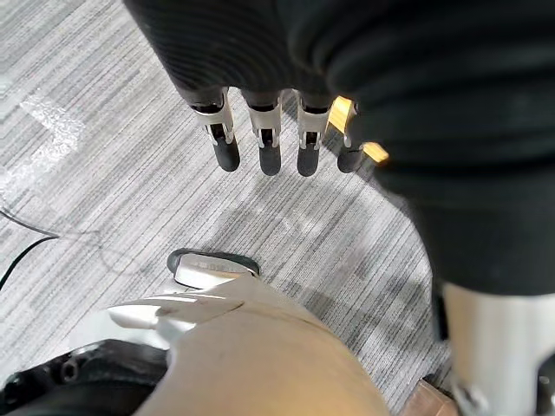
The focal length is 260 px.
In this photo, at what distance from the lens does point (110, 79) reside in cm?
57.6

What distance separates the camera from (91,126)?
561 millimetres

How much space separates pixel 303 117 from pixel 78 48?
28.30 inches

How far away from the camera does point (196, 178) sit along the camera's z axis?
567 mm

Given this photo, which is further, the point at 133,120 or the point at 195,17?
the point at 133,120

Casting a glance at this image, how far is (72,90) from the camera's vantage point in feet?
1.86

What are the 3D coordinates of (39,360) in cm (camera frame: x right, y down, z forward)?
(-45.8, 26.9, 47.7)

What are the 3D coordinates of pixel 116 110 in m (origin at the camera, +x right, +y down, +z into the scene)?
(-0.369, -0.229, 0.570)

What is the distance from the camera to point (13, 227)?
1.696ft

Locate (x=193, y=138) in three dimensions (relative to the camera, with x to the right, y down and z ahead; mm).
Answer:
(-203, -171, 577)

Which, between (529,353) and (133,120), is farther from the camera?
(133,120)

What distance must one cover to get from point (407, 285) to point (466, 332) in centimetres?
57.3

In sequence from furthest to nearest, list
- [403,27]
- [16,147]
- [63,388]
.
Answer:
1. [16,147]
2. [63,388]
3. [403,27]

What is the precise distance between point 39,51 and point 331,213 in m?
0.74

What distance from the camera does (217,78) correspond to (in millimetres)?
84

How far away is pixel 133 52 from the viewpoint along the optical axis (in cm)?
58.6

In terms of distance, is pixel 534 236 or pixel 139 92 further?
pixel 139 92

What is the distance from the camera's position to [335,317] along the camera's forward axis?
556 millimetres

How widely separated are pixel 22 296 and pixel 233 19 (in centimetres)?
68.1

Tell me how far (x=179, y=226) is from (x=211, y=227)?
6.6cm

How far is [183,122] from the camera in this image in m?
0.58

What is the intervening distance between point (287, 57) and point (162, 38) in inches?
1.32

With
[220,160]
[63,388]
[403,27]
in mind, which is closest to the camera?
[403,27]
